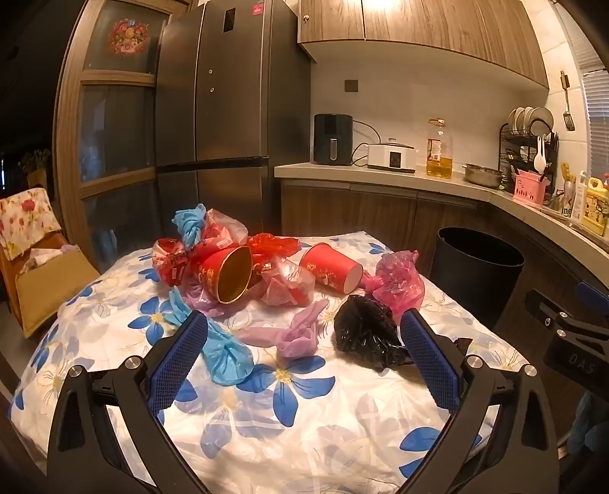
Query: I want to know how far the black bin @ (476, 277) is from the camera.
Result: Approximately 0.345 m.
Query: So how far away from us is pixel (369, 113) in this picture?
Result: Depth: 1.277 m.
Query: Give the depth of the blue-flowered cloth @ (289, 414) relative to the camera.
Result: Maybe 0.186 m.
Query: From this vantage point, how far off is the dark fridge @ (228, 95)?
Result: Close to 0.827 m.
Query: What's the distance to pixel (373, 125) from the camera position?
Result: I'd estimate 1.297 m.
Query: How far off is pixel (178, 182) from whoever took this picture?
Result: Somewhere near 1.083 m.
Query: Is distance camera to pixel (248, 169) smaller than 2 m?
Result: yes
